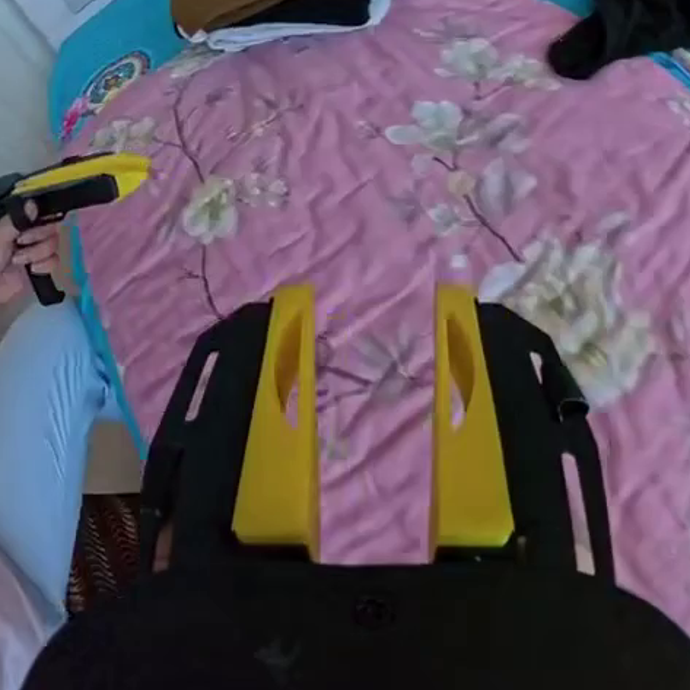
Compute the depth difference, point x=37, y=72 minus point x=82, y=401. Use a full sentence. Taking point x=82, y=401 as the reference, point x=37, y=72 is farther away by 38.9 cm.
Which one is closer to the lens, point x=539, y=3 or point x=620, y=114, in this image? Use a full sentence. Of point x=539, y=3 and point x=620, y=114, the one in front from the camera's view is point x=620, y=114.
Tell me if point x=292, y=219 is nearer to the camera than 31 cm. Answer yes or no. no
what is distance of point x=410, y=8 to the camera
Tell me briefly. The picture puts point x=410, y=8 at a depth of 50.1 cm.
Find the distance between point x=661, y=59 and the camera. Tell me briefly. The camera sees point x=661, y=59 at a depth of 38.0 cm.
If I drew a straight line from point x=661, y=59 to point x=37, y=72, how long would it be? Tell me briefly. The distance separating point x=661, y=59 and point x=37, y=72 is roughly 162.0 cm.
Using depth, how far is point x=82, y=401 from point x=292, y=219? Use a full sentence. Point x=292, y=219 lies at a distance from point x=82, y=401 of about 39.9 cm.
